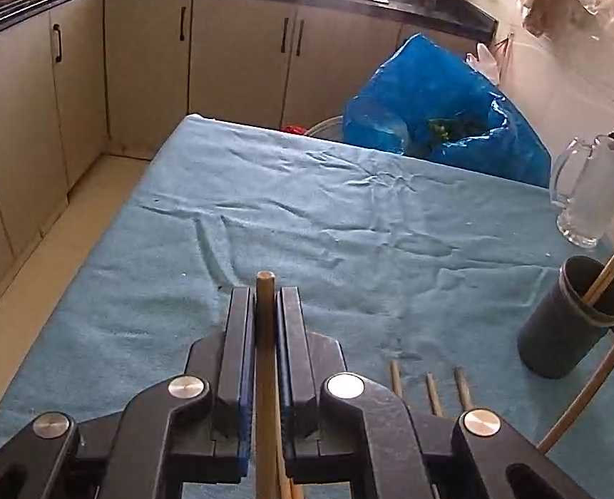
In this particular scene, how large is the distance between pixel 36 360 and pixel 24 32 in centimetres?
106.6

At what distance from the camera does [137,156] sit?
1.758m

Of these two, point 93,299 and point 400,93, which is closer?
point 93,299

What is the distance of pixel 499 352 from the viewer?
1.324ft

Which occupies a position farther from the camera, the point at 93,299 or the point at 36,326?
the point at 36,326

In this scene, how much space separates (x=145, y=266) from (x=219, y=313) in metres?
0.088

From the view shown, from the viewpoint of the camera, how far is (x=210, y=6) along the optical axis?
1318 millimetres

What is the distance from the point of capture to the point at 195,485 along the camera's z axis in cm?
26.4

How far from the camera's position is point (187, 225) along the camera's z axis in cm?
45.6

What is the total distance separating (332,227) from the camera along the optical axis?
502 millimetres

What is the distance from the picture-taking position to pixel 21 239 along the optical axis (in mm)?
1181

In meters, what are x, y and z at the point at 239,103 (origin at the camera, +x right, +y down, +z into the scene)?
(-0.250, -0.549, 1.567)

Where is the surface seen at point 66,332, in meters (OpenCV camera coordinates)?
(-0.198, 0.076, 0.324)

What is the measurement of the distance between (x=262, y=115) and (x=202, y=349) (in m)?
1.596

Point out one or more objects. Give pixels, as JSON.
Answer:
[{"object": "chopstick", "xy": [267, 423]}]

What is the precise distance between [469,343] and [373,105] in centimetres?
54.9

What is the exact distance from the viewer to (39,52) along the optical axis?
39.91 inches

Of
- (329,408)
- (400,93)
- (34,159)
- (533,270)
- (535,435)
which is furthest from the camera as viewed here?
(34,159)
